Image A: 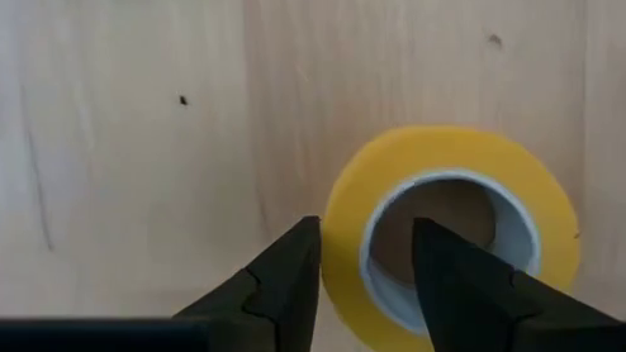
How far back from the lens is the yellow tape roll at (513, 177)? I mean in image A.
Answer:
94 mm
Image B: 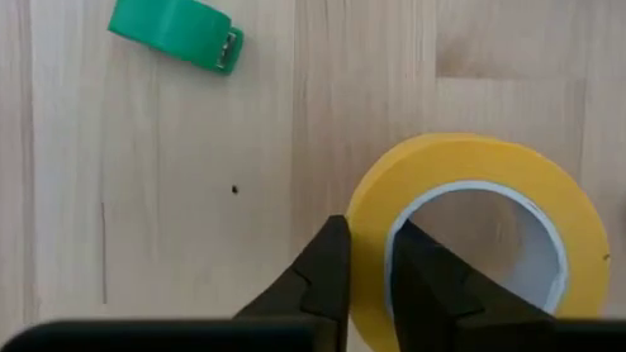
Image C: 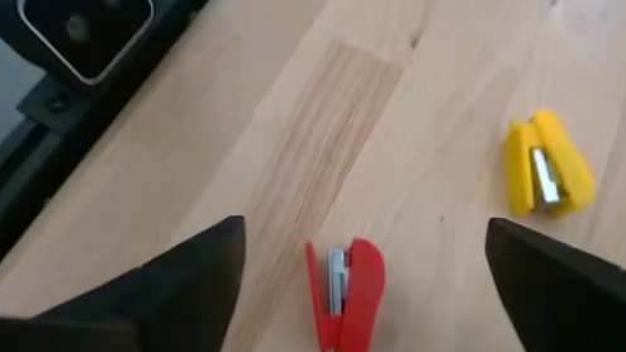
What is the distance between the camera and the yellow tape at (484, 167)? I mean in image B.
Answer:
88 mm
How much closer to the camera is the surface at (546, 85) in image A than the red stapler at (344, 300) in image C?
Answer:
23 mm
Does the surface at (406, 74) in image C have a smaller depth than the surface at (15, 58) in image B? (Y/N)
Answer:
N
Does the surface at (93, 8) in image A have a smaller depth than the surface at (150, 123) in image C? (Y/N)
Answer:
Y
